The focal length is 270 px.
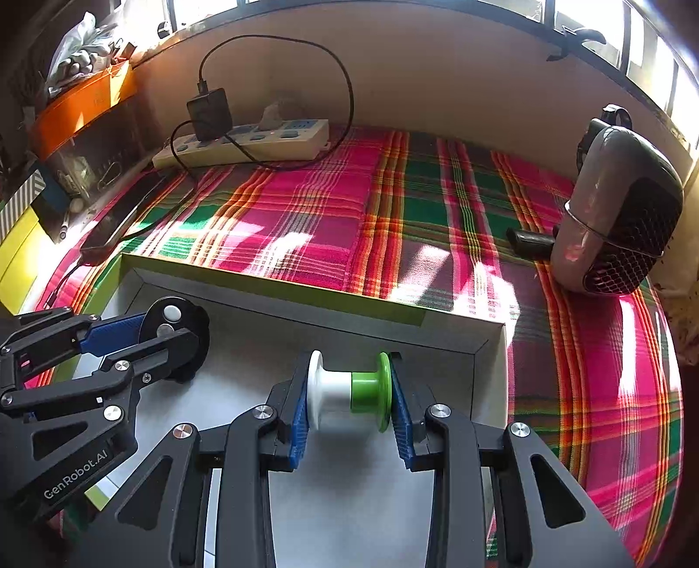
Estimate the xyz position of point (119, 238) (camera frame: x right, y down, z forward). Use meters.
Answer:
(-0.242, -0.058, 0.204)

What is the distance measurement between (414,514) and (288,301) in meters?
0.12

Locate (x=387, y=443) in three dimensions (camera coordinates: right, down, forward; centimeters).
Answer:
(1.8, 7.0, 11.0)

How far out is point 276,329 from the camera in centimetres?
14.5

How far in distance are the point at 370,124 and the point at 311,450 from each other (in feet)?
1.25

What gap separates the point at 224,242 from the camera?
0.19 meters

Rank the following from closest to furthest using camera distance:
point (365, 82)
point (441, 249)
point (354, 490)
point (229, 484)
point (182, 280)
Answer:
1. point (229, 484)
2. point (354, 490)
3. point (182, 280)
4. point (441, 249)
5. point (365, 82)

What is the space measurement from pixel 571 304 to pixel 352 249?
0.17 metres

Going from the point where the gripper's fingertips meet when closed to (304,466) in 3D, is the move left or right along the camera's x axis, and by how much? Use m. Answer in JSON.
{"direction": "left", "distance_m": 0.021}

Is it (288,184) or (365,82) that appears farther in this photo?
(365,82)

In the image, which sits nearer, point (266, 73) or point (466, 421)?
point (466, 421)

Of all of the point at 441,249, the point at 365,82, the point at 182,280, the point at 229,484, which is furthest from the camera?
the point at 365,82

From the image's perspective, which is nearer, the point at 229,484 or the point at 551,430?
the point at 229,484

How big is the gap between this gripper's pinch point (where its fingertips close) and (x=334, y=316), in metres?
0.03

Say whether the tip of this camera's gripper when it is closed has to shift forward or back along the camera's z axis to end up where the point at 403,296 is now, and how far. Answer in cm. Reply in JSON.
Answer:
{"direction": "forward", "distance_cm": 3.1}

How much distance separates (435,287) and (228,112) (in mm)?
341

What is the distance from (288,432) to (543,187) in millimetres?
360

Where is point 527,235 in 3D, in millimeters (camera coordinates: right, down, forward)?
(149, -48, 183)

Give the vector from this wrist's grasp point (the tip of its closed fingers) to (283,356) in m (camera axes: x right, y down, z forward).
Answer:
(-0.035, -0.003, 0.007)

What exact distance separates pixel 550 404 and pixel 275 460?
0.486 feet

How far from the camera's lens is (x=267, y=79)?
0.29 metres

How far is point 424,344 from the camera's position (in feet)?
0.44

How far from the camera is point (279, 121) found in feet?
0.90

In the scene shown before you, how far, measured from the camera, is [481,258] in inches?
7.01

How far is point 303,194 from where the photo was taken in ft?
0.74

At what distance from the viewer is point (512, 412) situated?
115mm

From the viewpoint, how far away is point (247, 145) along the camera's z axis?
0.26m
